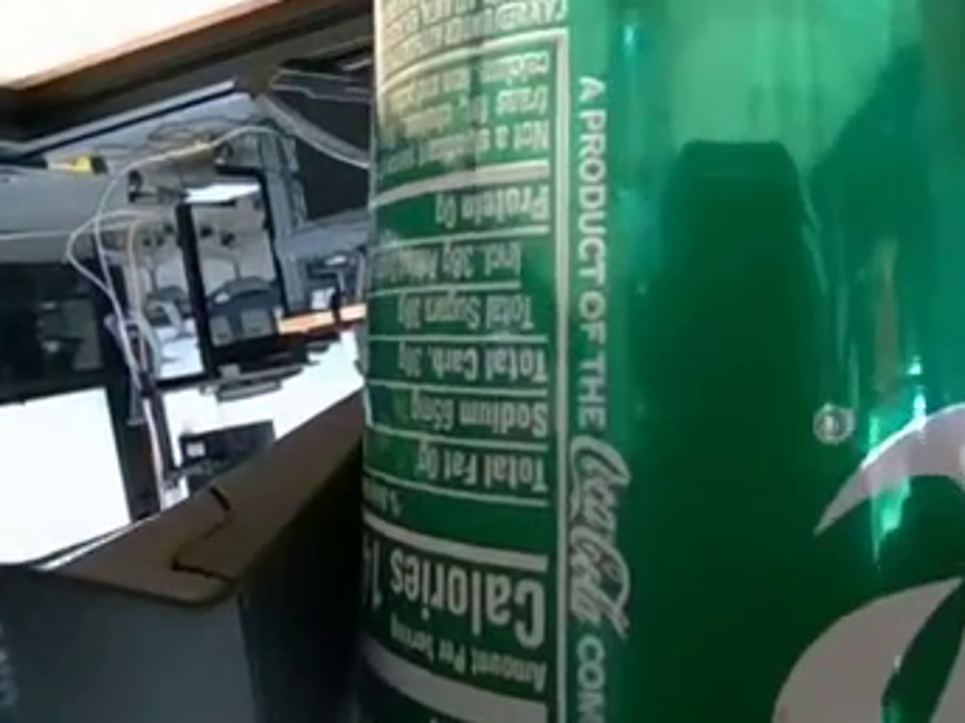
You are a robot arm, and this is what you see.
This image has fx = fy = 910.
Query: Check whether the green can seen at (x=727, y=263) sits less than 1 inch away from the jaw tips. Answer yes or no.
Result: no
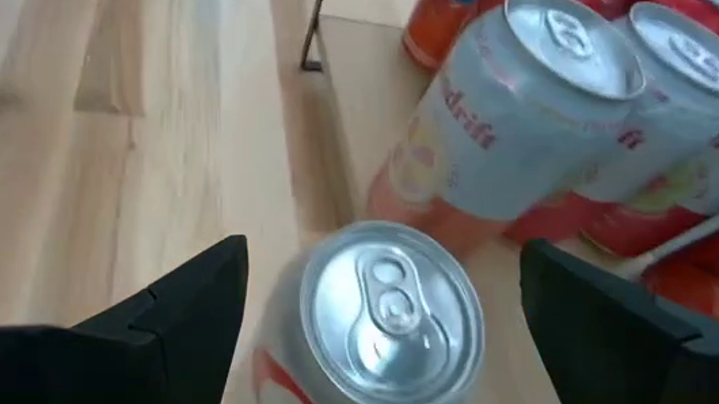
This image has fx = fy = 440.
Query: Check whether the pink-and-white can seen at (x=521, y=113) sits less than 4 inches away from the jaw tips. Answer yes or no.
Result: yes
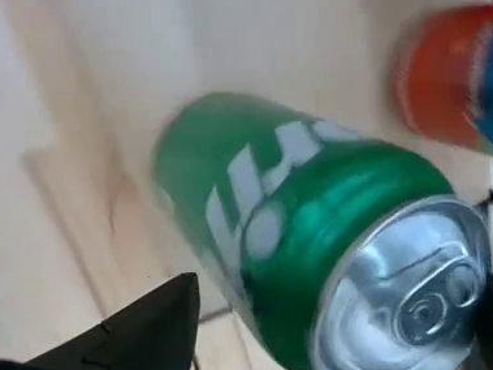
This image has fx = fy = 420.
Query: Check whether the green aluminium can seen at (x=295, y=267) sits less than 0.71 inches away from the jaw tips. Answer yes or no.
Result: no
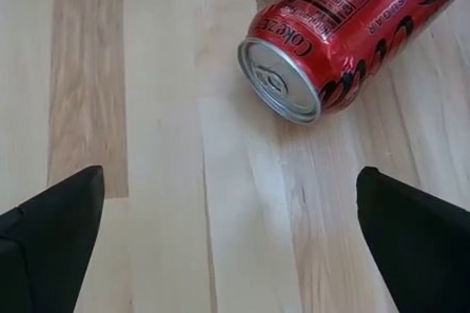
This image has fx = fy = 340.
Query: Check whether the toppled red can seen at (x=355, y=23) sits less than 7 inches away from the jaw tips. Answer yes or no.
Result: yes
